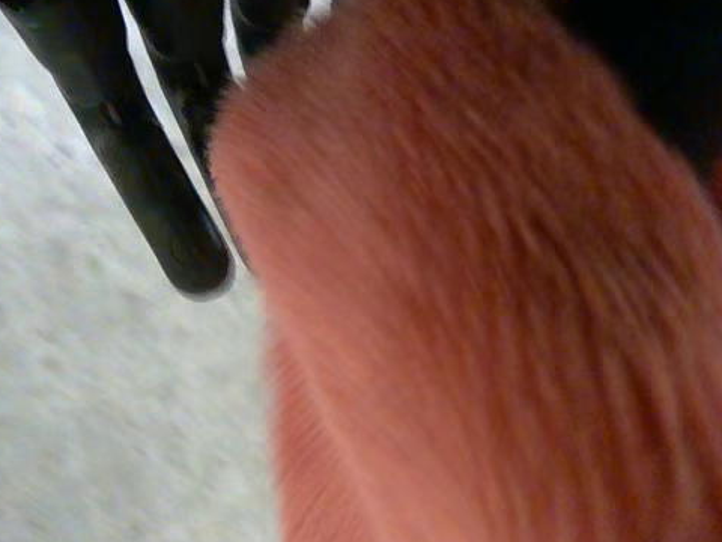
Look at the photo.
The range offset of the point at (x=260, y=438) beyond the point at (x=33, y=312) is 100 millimeters.
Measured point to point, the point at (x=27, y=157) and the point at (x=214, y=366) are 298 millimeters apart.
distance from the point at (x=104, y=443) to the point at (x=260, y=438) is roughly 174 millimeters
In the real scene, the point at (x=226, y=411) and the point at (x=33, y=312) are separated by 225 millimeters, point to point.
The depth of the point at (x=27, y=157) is 625 millimeters.
